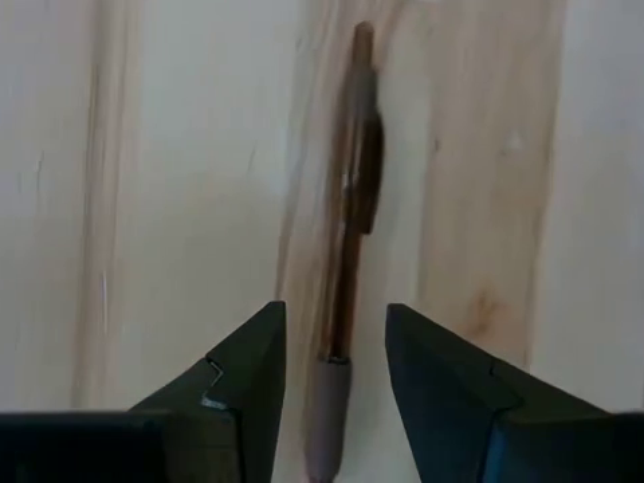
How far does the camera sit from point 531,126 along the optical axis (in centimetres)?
14.3

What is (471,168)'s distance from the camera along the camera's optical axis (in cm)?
14.0

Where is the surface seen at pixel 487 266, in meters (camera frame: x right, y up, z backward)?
(0.053, -0.008, -0.142)

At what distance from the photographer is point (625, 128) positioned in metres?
0.150

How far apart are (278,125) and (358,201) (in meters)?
0.033

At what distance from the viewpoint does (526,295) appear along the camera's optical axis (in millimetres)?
145

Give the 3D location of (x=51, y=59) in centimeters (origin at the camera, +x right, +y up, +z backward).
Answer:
(-7.4, 5.0, -11.5)

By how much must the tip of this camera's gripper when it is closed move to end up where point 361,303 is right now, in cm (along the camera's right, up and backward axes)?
(0.8, 0.1, -2.5)

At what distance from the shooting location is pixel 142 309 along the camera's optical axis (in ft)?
0.400

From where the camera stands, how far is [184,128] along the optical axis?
0.122 metres

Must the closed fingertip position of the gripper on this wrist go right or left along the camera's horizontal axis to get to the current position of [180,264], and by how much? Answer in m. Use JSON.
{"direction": "left", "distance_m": 0.045}

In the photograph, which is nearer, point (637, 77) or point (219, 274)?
point (219, 274)

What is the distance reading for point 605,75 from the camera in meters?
0.148

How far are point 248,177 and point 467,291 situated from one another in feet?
0.255

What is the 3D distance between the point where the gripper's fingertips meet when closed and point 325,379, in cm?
3.1

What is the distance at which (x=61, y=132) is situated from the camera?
0.116 m

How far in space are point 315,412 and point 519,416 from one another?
85 mm

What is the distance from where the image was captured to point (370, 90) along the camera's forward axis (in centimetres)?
13.2

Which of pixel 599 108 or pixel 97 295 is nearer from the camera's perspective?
pixel 97 295

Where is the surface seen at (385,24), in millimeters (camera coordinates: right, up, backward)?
(19, 66, -133)

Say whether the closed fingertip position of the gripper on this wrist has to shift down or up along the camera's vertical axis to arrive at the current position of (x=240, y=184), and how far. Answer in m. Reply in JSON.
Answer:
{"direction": "up", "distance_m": 0.037}

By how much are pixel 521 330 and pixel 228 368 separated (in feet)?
0.364

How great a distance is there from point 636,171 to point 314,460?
0.143m

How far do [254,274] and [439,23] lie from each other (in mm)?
96

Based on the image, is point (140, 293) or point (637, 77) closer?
point (140, 293)
